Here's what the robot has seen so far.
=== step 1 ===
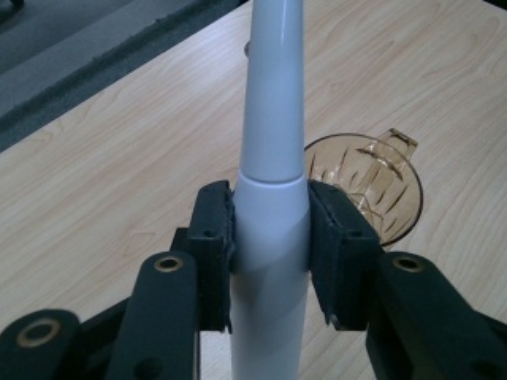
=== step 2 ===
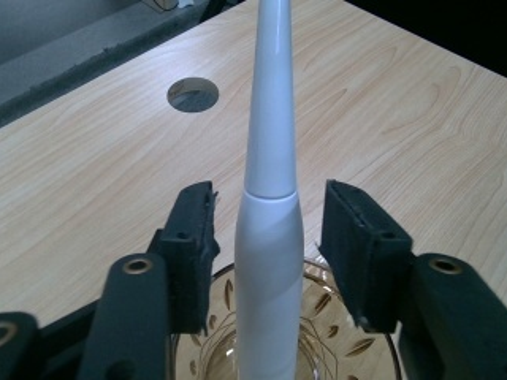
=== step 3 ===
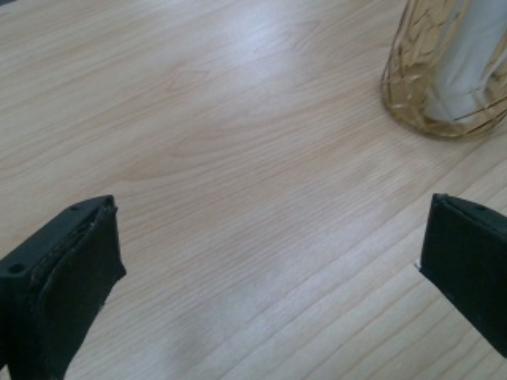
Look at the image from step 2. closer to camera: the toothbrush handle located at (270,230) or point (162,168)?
The toothbrush handle located at (270,230)
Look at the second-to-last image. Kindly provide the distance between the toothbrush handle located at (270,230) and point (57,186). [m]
About 0.234 m
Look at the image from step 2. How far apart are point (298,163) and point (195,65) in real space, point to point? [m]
About 0.156 m
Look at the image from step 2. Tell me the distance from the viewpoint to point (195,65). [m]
About 0.348 m
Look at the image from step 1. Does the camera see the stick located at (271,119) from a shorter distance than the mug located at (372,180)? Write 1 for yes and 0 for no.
1
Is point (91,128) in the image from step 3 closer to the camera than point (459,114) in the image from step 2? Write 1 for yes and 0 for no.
1
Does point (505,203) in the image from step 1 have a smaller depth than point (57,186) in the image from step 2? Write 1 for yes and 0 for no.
0
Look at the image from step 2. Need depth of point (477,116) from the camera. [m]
About 0.330 m
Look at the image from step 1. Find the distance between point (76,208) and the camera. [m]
About 0.314 m
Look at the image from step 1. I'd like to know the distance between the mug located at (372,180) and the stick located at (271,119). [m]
About 0.187 m
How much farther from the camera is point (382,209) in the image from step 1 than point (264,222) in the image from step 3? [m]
0.077 m
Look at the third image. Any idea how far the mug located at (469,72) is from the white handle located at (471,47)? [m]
About 0.012 m
